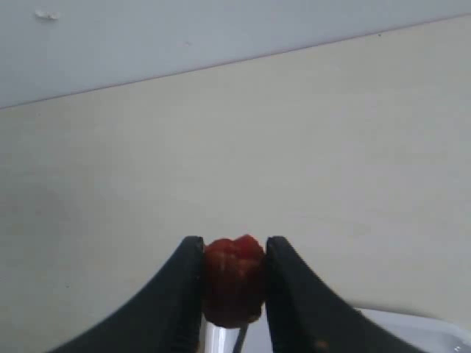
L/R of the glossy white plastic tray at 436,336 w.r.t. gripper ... right
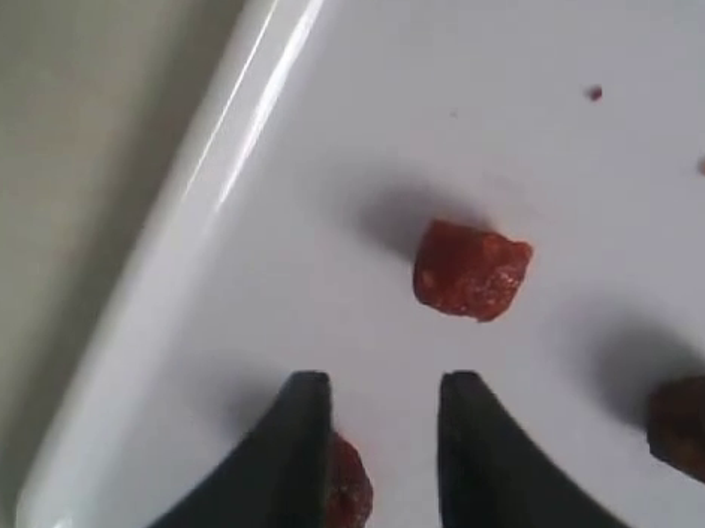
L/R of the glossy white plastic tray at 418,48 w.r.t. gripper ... right
